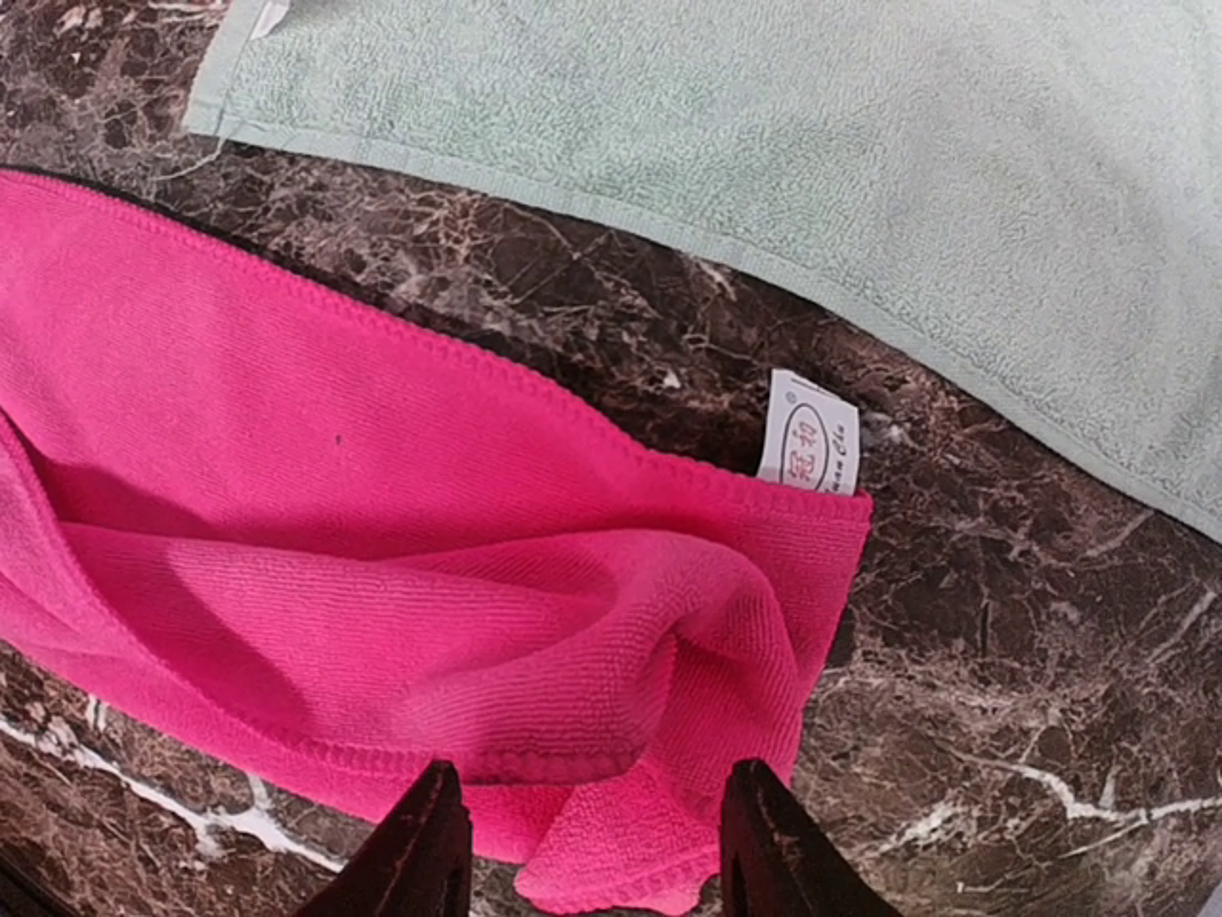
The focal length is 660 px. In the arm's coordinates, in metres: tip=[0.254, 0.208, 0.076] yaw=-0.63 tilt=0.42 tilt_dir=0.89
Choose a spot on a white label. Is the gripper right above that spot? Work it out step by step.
White label: at (812, 440)
Spot straight below the gripper: (593, 735)
Error right in the picture ≈ 0.054 m
Error up in the picture ≈ 0.055 m
Picture right, in the arm's axes = (cos(yaw), sin(yaw)) = (cos(-0.63), sin(-0.63)) = (0.808, -0.589)
Picture up, in the arm's axes = (-sin(yaw), cos(yaw)) = (0.589, 0.808)
Move = error right × picture right + error up × picture up = 0.054 × (0.808, -0.589) + 0.055 × (0.589, 0.808) = (0.076, 0.013) m
Target = tip + move = (0.254, 0.208) + (0.076, 0.013) = (0.330, 0.221) m
Length of the move = √(0.076² + 0.013²) = 0.077 m
Lined up (within 0.02 m)? 0.077 ≥ 0.02, so no
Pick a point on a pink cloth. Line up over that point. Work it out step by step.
Pink cloth: at (312, 533)
Spot straight below the gripper: (593, 735)
Error right in the picture ≈ -0.069 m
Error up in the picture ≈ 0.032 m
Picture right, in the arm's axes = (cos(yaw), sin(yaw)) = (cos(-0.63), sin(-0.63)) = (0.808, -0.589)
Picture up, in the arm's axes = (-sin(yaw), cos(yaw)) = (0.589, 0.808)
Move = error right × picture right + error up × picture up = -0.069 × (0.808, -0.589) + 0.032 × (0.589, 0.808) = (-0.037, 0.066) m
Target = tip + move = (0.254, 0.208) + (-0.037, 0.066) = (0.217, 0.274) m
Length of the move = √((-0.037)² + 0.066²) = 0.076 m
Already lined up (within 0.02 m)? 0.076 ≥ 0.02, so no
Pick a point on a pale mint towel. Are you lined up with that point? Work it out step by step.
Pale mint towel: at (982, 180)
Spot straight below the gripper: (593, 735)
Error right in the picture ≈ 0.110 m
Error up in the picture ≈ 0.128 m
Picture right, in the arm's axes = (cos(yaw), sin(yaw)) = (cos(-0.63), sin(-0.63)) = (0.808, -0.589)
Picture up, in the arm's axes = (-sin(yaw), cos(yaw)) = (0.589, 0.808)
Move = error right × picture right + error up × picture up = 0.110 × (0.808, -0.589) + 0.128 × (0.589, 0.808) = (0.164, 0.039) m
Target = tip + move = (0.254, 0.208) + (0.164, 0.039) = (0.418, 0.247) m
Length of the move = √(0.164² + 0.039²) = 0.169 m
Lined up (within 0.02 m)? 0.169 ≥ 0.02, so no
